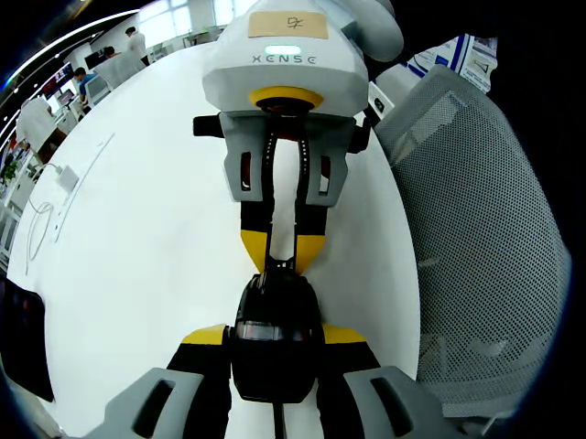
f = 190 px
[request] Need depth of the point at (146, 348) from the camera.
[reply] 13.5 cm
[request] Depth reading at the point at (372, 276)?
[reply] 17.7 cm
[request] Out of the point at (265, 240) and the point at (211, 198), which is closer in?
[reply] the point at (265, 240)
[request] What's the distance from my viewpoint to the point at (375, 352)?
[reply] 14.4 cm
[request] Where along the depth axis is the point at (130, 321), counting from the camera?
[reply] 14.5 cm
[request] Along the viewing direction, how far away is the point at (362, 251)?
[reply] 18.9 cm
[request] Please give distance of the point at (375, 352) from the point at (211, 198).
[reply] 23.9 cm
